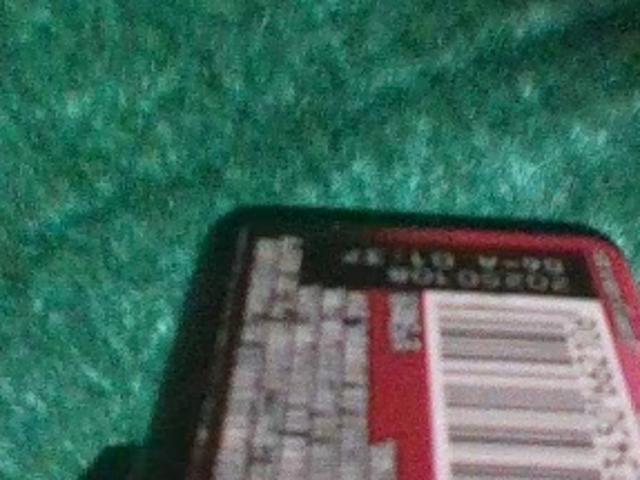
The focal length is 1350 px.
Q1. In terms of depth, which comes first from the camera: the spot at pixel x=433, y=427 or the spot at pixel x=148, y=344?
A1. spot at pixel x=433, y=427

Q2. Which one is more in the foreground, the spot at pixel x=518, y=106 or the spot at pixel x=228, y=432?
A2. spot at pixel x=228, y=432

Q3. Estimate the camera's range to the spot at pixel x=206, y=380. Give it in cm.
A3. 10.5

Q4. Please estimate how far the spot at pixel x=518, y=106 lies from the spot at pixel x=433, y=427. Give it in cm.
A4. 15.1

